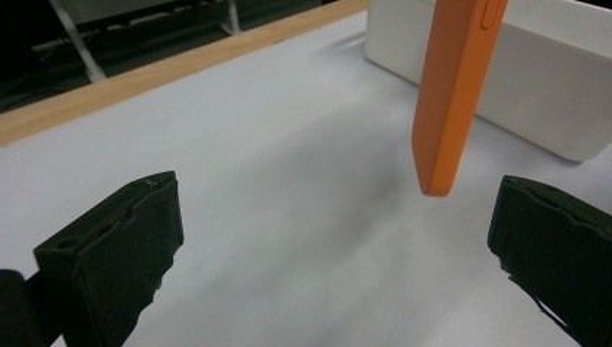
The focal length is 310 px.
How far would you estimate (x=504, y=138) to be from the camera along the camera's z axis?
306 millimetres

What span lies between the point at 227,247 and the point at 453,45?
0.187m

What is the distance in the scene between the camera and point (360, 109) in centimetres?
33.5

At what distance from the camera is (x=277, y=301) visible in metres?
0.202

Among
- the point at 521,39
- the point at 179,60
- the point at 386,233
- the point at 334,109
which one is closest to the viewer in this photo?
the point at 386,233

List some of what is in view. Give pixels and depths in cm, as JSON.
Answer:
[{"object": "white rectangular tray", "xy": [549, 93], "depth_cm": 26.2}]

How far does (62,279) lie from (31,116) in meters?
0.416

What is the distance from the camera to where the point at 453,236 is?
23.5 cm

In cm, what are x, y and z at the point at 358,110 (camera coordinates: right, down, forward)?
(5.6, -6.7, 33.4)

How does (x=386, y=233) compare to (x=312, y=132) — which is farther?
(x=312, y=132)

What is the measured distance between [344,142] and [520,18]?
9.03 inches

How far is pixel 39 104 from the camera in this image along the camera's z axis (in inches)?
14.62

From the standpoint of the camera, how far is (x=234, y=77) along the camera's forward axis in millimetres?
377

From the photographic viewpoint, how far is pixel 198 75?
379mm

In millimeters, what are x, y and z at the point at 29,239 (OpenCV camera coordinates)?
(-205, 48, 230)

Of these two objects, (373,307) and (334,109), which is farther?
(334,109)

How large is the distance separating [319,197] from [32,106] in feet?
1.207

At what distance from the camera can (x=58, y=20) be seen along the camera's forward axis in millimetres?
1380
